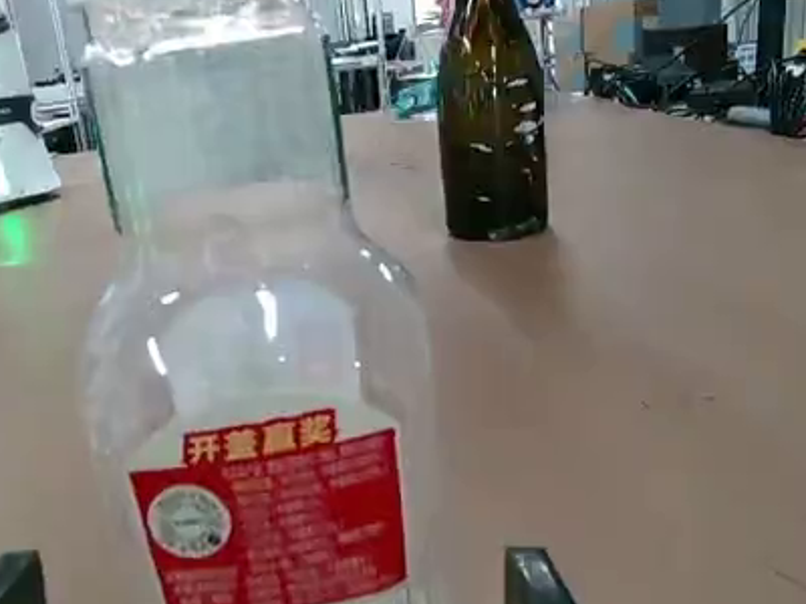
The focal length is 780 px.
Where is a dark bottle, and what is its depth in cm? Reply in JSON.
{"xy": [490, 73], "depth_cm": 60.5}
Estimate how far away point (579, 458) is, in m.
0.315
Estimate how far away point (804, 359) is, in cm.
37.3
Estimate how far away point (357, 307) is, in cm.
12.6
